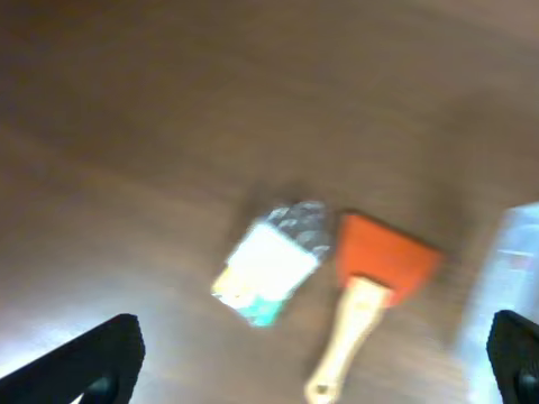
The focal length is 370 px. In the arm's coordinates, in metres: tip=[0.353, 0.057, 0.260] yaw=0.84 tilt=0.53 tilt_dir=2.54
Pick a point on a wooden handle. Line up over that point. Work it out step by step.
Wooden handle: pixel (361, 308)
Spot straight below the gripper: (337, 257)
Error right in the picture ≈ 0.022 m
Error up in the picture ≈ -0.047 m
Picture right, in the arm's axes = (cos(yaw), sin(yaw)) = (cos(0.84), sin(0.84)) = (0.667, 0.745)
Picture up, in the arm's axes = (-sin(yaw), cos(yaw)) = (-0.745, 0.667)
Move = error right × picture right + error up × picture up = 0.022 × (0.667, 0.745) + (-0.047) × (-0.745, 0.667) = (0.050, -0.015) m
Goal = tip + move = (0.353, 0.057) + (0.050, -0.015) = (0.403, 0.042) m
Length of the move = √(0.050² + (-0.015)²) = 0.052 m
Lined up before the move (within 0.02 m)? 0.052 ≥ 0.02, so no
